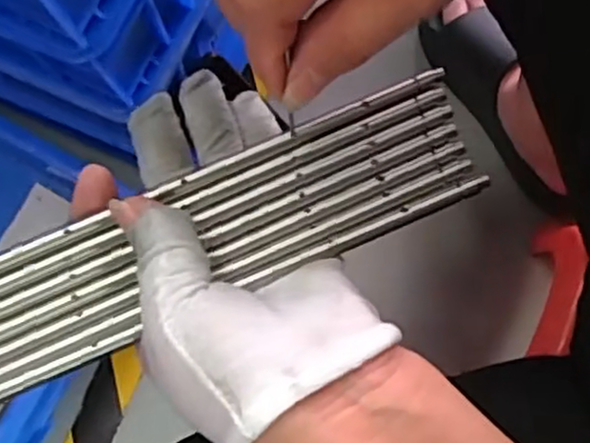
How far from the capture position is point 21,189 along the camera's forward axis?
707 mm

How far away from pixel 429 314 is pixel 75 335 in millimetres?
457

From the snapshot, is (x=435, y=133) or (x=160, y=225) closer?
(x=160, y=225)

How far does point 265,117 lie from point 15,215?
18.88 inches

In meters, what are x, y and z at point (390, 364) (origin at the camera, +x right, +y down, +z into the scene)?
(0.033, 0.049, 0.245)

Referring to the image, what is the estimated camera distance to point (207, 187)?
11.41 inches

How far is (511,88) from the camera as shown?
0.594 metres

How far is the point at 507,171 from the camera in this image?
2.287 feet

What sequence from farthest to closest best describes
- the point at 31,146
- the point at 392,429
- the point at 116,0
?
the point at 31,146
the point at 116,0
the point at 392,429

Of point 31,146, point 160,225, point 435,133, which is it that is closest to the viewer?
point 160,225

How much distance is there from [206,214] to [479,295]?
0.454m

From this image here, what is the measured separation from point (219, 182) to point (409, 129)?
81mm

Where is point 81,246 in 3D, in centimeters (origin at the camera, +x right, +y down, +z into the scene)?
(-8.2, 1.0, 28.4)

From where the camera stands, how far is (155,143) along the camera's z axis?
0.945ft

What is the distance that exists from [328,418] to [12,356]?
4.93 inches

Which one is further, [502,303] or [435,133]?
[502,303]

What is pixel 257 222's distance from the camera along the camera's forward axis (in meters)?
0.288

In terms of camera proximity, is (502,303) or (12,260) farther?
(502,303)

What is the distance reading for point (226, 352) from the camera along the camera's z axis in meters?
0.232

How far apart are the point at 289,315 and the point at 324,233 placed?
49 mm

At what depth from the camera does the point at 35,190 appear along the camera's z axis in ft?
2.272

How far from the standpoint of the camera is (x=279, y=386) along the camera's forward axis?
0.744 ft

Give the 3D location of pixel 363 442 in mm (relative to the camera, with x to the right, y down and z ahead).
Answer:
(22, 71, 231)
